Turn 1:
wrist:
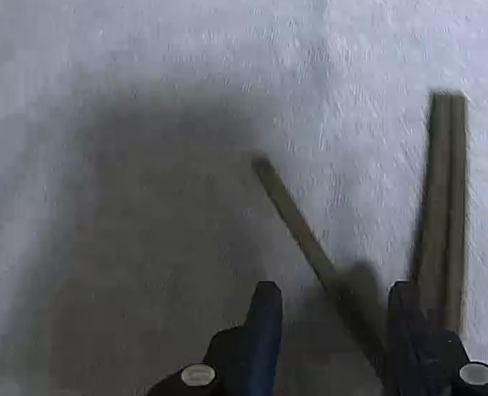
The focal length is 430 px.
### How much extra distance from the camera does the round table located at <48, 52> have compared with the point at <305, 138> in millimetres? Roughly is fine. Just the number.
25

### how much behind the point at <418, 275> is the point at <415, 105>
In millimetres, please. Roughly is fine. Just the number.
22

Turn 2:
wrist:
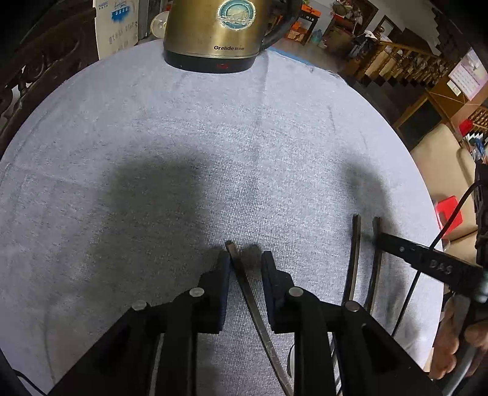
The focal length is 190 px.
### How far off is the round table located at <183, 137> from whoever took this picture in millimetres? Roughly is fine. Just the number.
162

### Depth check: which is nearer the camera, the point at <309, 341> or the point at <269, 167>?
point at <309, 341>

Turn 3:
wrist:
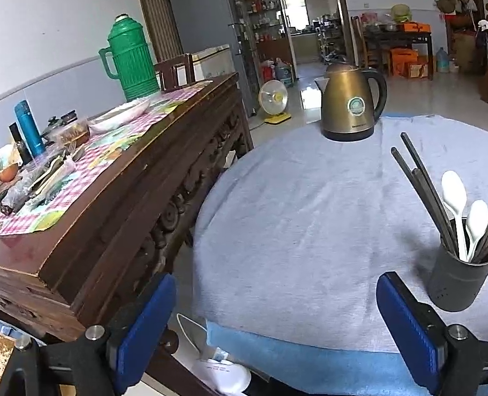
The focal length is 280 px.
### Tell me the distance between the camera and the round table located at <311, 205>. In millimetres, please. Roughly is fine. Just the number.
533

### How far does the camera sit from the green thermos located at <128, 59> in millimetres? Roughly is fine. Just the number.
769

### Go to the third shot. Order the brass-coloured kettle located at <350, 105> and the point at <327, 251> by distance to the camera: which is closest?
point at <327, 251>

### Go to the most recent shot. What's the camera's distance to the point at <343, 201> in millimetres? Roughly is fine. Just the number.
515

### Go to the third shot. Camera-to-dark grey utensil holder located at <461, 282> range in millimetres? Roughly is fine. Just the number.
232

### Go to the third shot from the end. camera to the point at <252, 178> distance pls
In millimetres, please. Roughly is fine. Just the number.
141

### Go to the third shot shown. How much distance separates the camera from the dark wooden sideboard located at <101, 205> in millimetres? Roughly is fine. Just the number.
338

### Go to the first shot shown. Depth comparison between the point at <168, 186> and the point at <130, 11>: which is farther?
point at <130, 11>

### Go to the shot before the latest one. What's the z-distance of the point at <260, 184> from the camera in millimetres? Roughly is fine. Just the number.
164

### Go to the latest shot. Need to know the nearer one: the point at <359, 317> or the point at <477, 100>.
point at <359, 317>

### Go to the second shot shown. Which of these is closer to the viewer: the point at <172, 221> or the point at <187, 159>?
point at <172, 221>

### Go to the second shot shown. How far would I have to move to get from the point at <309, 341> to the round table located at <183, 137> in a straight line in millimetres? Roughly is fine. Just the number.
179

